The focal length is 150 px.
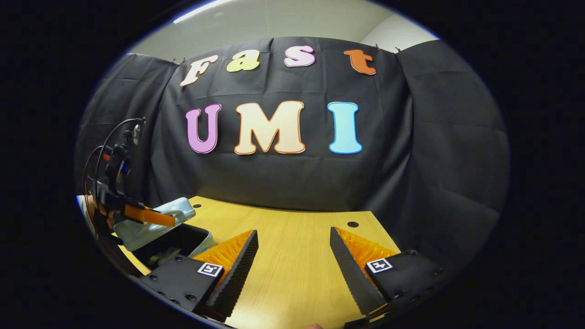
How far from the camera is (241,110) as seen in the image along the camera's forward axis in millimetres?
690

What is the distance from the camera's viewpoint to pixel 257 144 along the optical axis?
71.3 centimetres

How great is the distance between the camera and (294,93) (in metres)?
0.681

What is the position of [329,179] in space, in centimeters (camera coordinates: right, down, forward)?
(18.8, 6.5, 71.9)

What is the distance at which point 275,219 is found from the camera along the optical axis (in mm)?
668

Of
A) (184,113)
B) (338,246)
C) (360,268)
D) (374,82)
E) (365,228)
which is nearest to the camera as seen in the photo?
(360,268)

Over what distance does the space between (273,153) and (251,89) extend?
442 millimetres

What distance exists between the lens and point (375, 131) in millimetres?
662

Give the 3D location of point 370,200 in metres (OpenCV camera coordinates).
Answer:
(0.452, 0.210, 0.743)

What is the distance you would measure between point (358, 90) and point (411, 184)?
71.1 cm

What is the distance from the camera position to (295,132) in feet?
2.302

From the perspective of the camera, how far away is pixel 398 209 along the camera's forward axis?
733mm

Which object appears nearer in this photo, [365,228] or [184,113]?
[365,228]

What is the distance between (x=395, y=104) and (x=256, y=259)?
3.584ft

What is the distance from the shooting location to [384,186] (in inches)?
28.62

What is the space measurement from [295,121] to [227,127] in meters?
0.367

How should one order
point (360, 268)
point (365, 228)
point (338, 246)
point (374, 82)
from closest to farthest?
point (360, 268) < point (338, 246) < point (365, 228) < point (374, 82)

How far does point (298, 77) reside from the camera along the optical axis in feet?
2.191

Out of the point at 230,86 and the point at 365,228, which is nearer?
the point at 365,228

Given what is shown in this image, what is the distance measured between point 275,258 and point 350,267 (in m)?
0.421

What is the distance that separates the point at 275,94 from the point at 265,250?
81.8cm

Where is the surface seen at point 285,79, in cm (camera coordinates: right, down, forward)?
(-4.1, -56.3, 67.2)

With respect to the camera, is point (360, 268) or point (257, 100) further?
point (257, 100)
